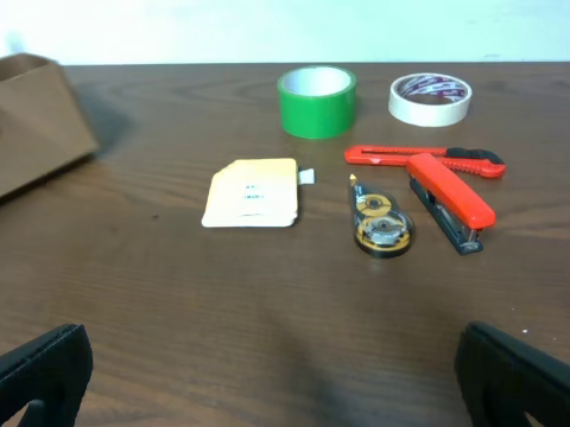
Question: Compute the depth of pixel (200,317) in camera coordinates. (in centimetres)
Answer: 27.3

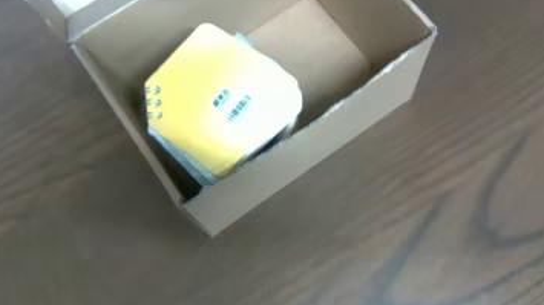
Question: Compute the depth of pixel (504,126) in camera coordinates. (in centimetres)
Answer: 38.8

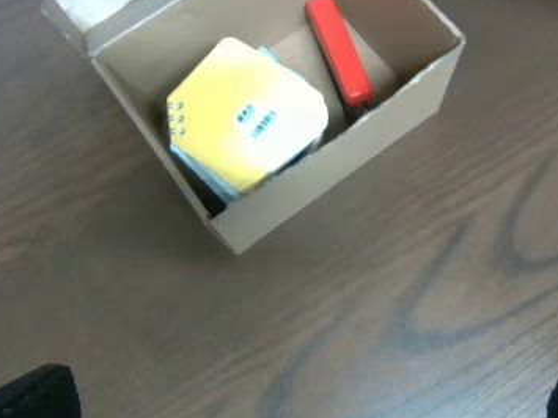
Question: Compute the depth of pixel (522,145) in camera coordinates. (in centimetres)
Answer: 38.2

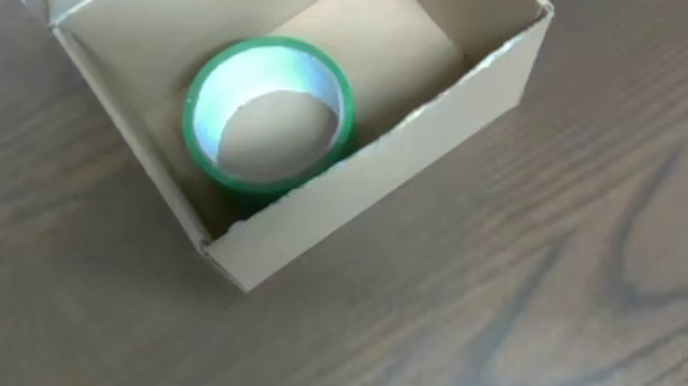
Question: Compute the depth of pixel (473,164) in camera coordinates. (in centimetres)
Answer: 39.4

